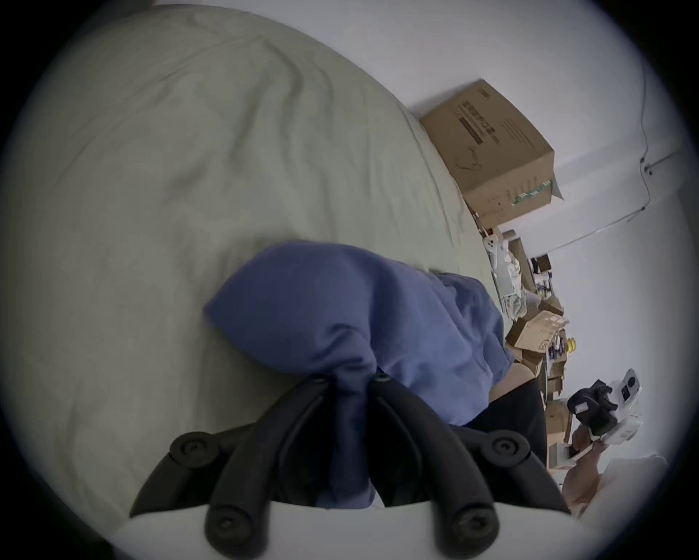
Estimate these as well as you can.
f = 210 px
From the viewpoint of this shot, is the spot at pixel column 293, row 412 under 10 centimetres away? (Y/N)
Y

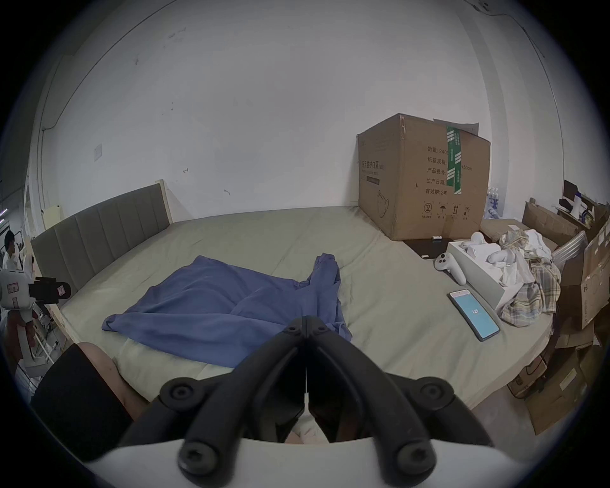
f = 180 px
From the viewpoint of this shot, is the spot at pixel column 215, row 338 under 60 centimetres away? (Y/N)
Y

